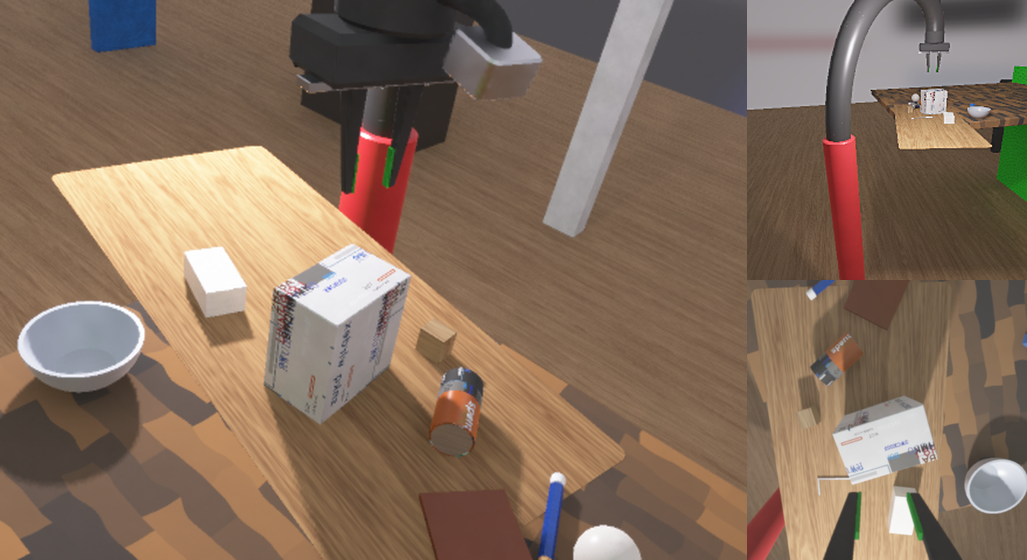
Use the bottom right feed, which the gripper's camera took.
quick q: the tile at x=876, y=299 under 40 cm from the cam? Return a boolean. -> true
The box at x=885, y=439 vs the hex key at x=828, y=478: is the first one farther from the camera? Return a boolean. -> false
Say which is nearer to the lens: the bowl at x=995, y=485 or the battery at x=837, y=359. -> the battery
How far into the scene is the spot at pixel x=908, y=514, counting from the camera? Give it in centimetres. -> roughly 27.3 cm
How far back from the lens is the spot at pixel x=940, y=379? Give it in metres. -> roughly 0.261 m
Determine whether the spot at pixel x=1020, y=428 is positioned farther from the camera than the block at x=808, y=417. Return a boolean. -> true
